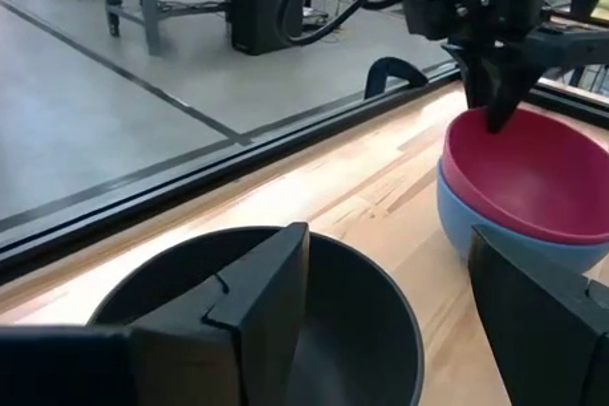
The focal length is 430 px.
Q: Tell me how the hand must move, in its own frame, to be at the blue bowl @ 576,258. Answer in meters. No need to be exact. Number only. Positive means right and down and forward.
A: (0.13, 0.09, 0.14)
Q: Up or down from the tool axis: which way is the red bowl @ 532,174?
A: down
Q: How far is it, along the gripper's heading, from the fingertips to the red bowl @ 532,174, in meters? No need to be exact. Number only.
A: 0.26
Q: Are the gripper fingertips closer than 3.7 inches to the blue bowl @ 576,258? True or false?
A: False.
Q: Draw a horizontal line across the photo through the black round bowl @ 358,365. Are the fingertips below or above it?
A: Above.
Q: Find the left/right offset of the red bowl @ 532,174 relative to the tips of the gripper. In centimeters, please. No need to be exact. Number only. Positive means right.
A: 14
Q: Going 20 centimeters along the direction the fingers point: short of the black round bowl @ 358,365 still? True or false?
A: False.
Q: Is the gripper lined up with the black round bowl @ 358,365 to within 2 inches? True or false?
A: False.
